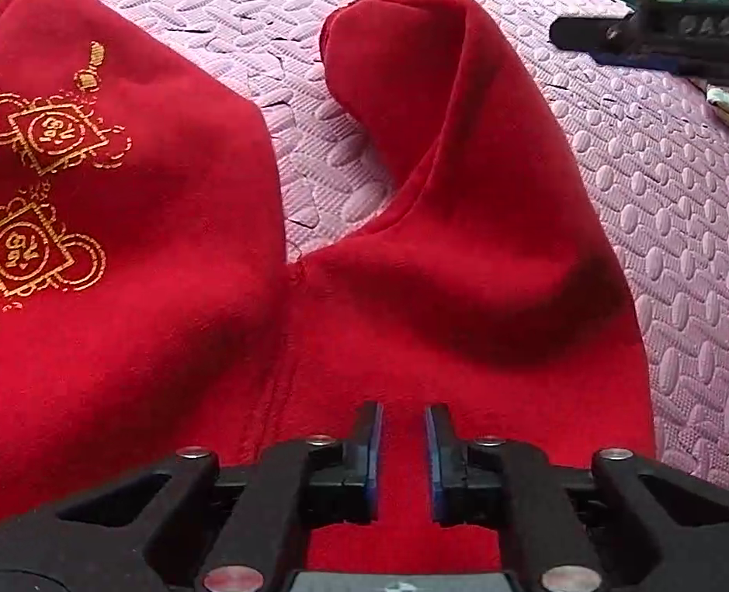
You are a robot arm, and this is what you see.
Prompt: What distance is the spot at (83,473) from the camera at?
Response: Approximately 142 mm.

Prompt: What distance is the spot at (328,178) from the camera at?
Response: Approximately 282 mm.

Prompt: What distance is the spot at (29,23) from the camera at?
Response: Approximately 188 mm.

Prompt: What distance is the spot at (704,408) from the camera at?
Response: Approximately 276 mm.

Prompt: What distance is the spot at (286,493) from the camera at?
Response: Approximately 84 mm.

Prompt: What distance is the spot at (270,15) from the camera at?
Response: Approximately 357 mm.

